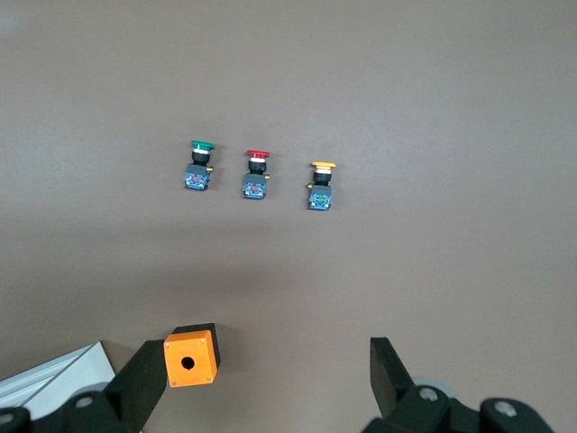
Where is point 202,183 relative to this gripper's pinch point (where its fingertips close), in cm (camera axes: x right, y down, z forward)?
(-13.2, -11.5, 40.0)

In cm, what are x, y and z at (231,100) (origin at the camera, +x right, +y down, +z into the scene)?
(-9.8, -19.4, 57.5)

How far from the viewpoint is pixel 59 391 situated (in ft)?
1.597

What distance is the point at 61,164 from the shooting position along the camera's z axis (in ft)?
1.942

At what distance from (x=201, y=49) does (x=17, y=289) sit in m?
0.529

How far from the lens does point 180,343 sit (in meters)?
0.555

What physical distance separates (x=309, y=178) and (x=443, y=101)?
25.1cm

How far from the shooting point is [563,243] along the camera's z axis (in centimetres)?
58.7

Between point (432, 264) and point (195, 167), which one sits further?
point (432, 264)

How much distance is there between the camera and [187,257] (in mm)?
605

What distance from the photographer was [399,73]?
565mm

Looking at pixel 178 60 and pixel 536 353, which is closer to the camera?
pixel 178 60

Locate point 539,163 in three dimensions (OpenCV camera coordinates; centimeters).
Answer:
(41.4, -9.0, 57.4)

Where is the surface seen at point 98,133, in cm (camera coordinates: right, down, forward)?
(-32.5, -14.4, 58.6)

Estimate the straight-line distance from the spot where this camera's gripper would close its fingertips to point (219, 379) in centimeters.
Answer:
53.1

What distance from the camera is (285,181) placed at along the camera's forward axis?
588mm

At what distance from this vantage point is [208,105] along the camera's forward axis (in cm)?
57.7

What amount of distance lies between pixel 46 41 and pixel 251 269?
50.8cm

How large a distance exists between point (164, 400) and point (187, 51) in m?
0.612

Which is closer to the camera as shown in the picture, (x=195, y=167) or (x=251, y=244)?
(x=195, y=167)

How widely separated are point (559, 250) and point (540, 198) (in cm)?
9.6

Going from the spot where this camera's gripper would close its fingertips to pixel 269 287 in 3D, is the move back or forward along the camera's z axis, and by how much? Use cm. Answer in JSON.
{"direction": "forward", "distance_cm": 44.4}

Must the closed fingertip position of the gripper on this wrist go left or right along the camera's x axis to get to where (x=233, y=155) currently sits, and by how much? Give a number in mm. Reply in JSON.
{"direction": "left", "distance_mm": 84}

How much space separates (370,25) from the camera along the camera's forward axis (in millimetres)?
558

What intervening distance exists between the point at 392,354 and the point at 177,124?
545 millimetres
